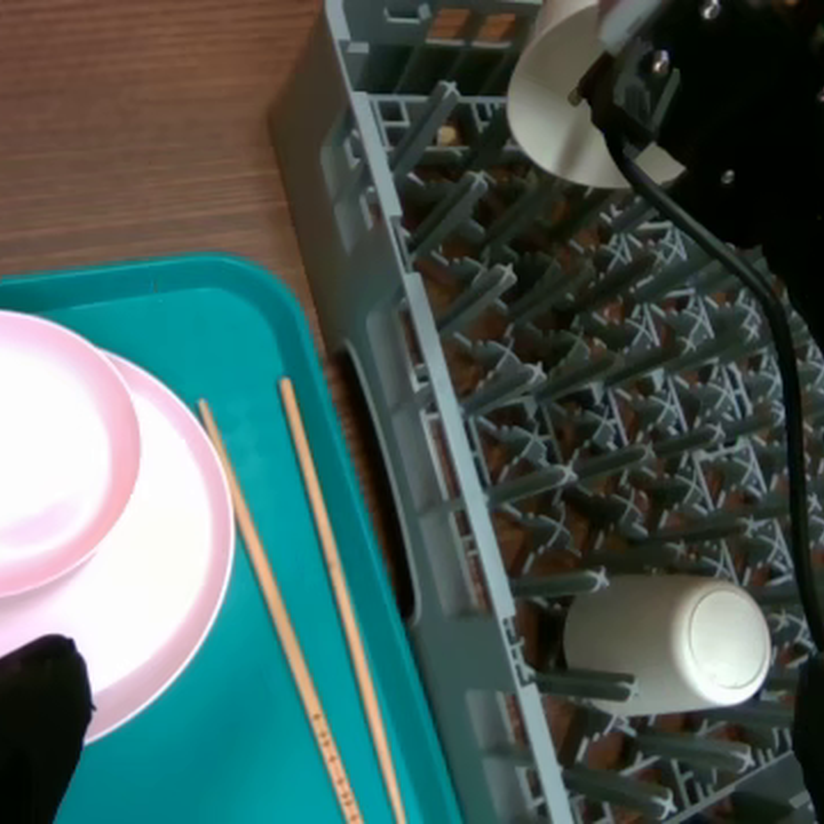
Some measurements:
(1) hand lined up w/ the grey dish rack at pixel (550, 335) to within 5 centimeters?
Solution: no
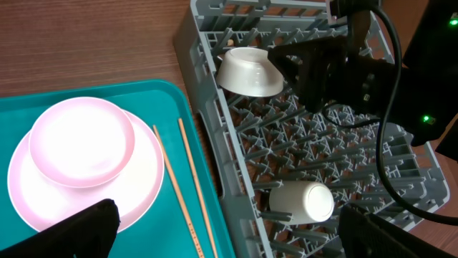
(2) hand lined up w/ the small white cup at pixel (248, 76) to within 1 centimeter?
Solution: no
